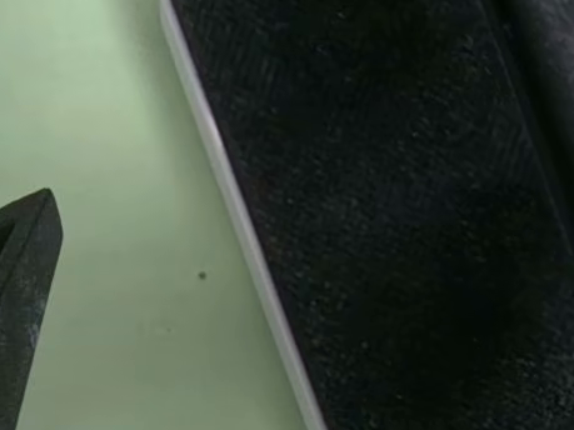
please estimate depth for the spot at (368,239)
(Unit: inches) Reply in plain English.
5.7 inches.

Which is the far one, the spot at (113,298) or the spot at (568,321)? Reply in plain English.
Looks like the spot at (113,298).

Depth estimate for the spot at (199,396), please. (Unit: inches) Reply in plain English.
6.8 inches from the camera.

Say the depth of the spot at (158,291). (Unit: inches) Reply in plain English.
The depth is 6.8 inches.

